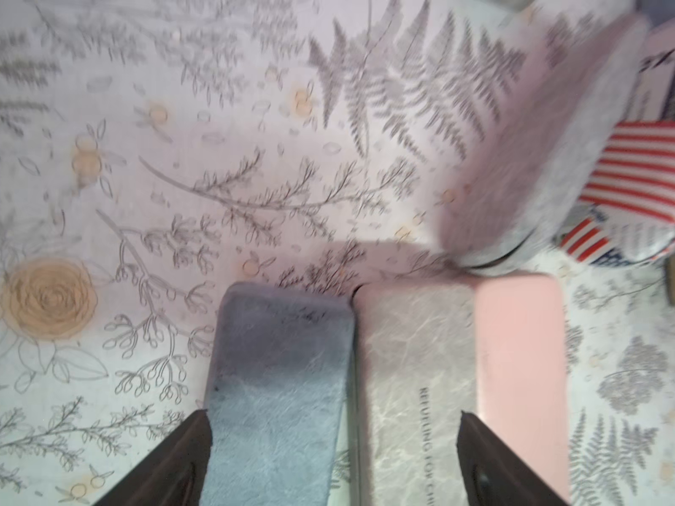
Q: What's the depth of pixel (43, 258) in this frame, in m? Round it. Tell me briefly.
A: 0.14 m from the camera.
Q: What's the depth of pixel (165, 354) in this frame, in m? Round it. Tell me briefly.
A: 0.15 m from the camera.
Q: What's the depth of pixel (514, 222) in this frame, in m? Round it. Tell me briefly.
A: 0.13 m from the camera.
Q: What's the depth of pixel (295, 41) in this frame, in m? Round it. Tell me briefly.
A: 0.17 m from the camera.
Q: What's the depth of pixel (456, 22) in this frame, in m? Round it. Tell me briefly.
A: 0.19 m from the camera.
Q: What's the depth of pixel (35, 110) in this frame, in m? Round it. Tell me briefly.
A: 0.14 m from the camera.
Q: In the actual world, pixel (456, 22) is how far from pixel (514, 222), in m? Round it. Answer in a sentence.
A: That's roughly 0.14 m.
